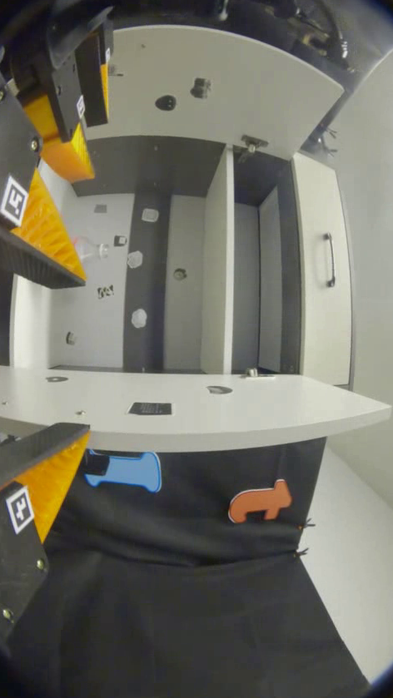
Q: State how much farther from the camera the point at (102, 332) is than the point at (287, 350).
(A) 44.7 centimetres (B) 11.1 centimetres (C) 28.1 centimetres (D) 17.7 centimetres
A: (D) 17.7 centimetres
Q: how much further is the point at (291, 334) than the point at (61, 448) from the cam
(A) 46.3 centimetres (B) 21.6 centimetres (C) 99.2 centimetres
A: (A) 46.3 centimetres
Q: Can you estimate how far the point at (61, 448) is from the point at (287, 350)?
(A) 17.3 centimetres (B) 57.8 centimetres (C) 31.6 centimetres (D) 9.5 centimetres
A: (B) 57.8 centimetres
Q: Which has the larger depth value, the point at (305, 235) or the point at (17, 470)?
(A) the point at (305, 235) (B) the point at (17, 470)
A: (A) the point at (305, 235)
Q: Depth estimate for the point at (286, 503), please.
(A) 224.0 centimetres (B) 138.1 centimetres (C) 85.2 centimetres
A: (C) 85.2 centimetres
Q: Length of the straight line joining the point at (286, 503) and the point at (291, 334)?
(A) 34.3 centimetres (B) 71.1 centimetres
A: (B) 71.1 centimetres
